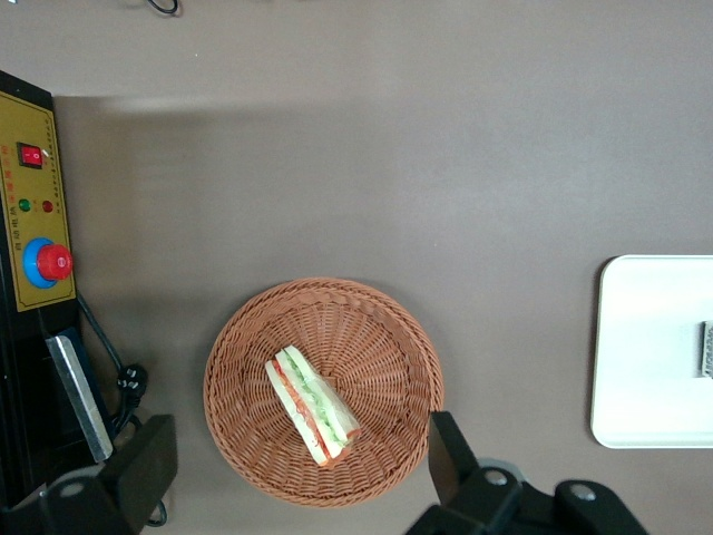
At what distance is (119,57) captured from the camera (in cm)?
53.5

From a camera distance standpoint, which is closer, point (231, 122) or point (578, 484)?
point (578, 484)

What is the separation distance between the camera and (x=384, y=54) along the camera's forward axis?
540mm

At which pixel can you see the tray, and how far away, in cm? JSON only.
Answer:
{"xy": [646, 347], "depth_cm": 58.3}

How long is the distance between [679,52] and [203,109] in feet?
1.986

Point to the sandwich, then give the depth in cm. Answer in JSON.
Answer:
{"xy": [312, 404], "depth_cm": 49.8}

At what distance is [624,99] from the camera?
0.550 meters

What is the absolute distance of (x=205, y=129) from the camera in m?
0.546

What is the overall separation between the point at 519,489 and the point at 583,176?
1.818 ft

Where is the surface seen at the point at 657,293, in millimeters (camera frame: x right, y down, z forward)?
(399, 27, 575)

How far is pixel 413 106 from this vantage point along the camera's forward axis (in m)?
0.547

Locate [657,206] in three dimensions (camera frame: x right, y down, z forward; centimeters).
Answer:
(39.2, -8.8, 56.5)

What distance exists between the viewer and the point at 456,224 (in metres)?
0.564

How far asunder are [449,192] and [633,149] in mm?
245

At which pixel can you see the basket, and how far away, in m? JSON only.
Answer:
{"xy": [241, 429], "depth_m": 0.556}

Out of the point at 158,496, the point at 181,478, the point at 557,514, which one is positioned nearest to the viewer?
the point at 557,514

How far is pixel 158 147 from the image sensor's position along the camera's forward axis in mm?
547

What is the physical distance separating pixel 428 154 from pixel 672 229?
33.9cm

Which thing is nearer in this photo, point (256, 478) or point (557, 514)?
point (557, 514)

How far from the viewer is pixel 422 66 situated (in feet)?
1.778
